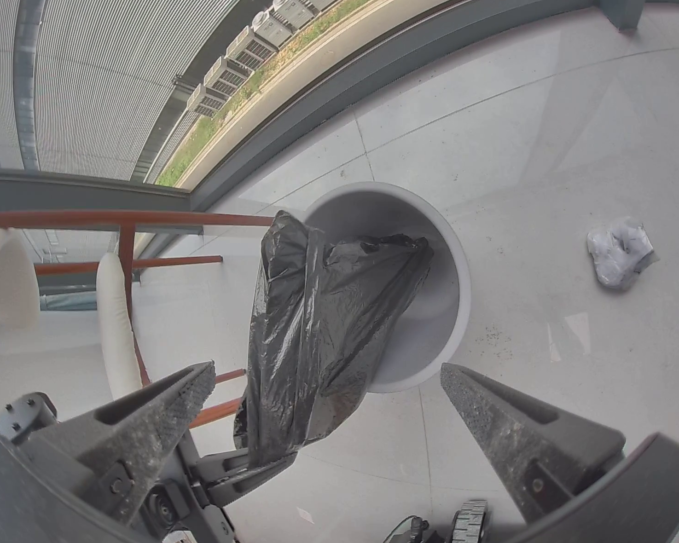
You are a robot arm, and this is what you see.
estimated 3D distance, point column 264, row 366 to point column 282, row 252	0.070 metres.
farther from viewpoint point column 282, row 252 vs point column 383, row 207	Point column 383, row 207.
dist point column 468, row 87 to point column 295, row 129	0.414 metres.
